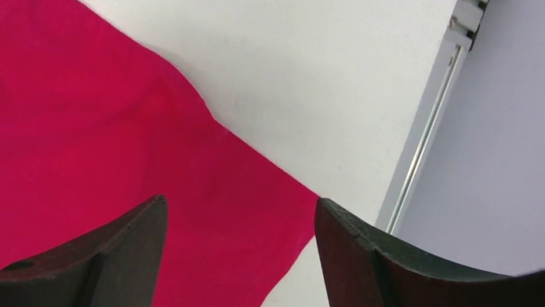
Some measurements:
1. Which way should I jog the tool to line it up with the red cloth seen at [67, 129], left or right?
Left.
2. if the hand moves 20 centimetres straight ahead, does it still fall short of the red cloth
No.
